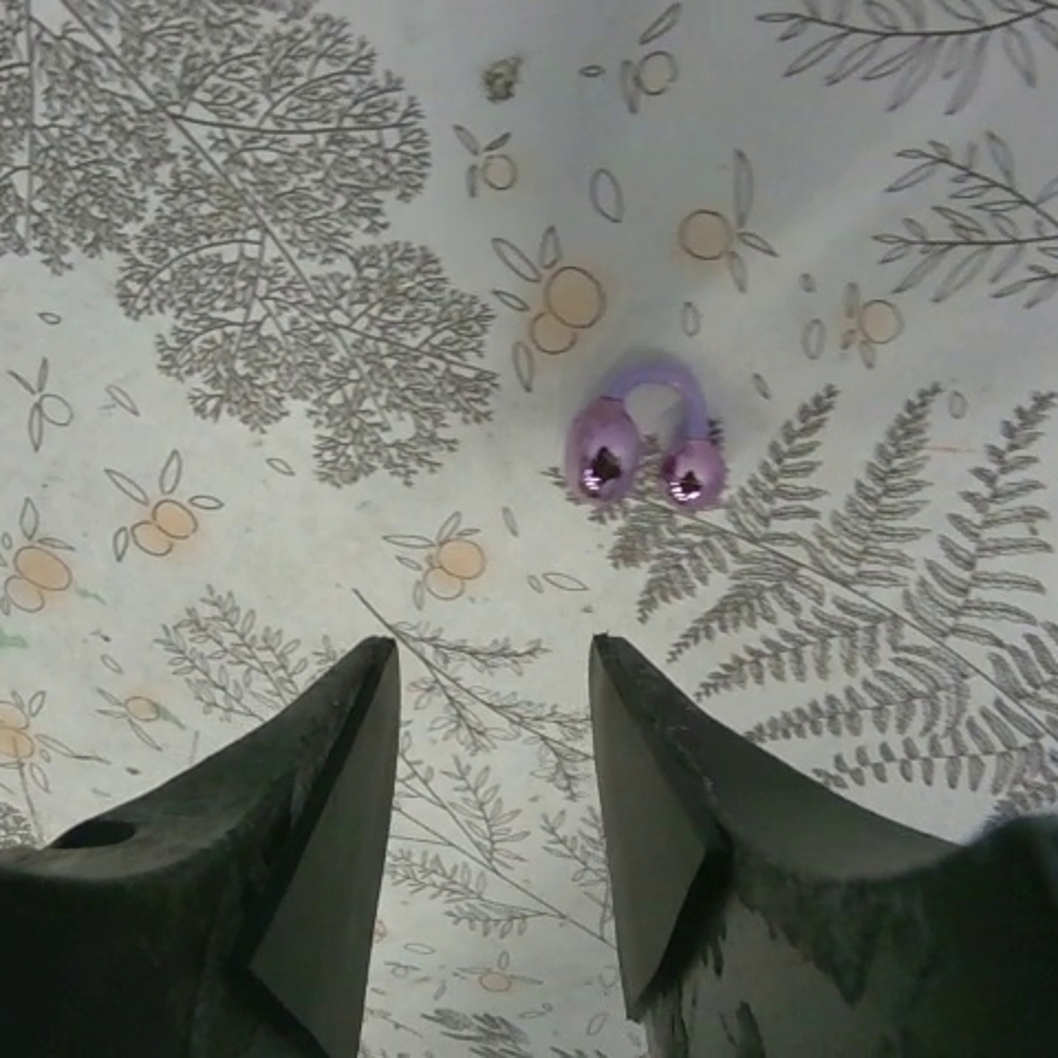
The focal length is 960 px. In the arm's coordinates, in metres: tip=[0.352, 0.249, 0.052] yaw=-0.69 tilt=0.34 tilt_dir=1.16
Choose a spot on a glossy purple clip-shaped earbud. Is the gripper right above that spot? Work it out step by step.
Glossy purple clip-shaped earbud: pixel (602, 439)
Going straight down, the gripper lands at: (518, 506)
Offset right in the picture ≈ 0.016 m
Offset up in the picture ≈ 0.020 m
Picture right, in the arm's axes = (cos(yaw), sin(yaw)) = (cos(-0.69), sin(-0.69)) = (0.771, -0.637)
Picture up, in the arm's axes = (-sin(yaw), cos(yaw)) = (0.637, 0.771)
Move = offset right · picture right + offset up · picture up = 0.016 · (0.771, -0.637) + 0.020 · (0.637, 0.771) = (0.025, 0.005) m
New position = tip + move = (0.352, 0.249) + (0.025, 0.005) = (0.377, 0.254) m
Distance to move = √(0.025² + 0.005²) = 0.025 m
Lined up (within 0.02 m)? 0.025 ≥ 0.02, so no
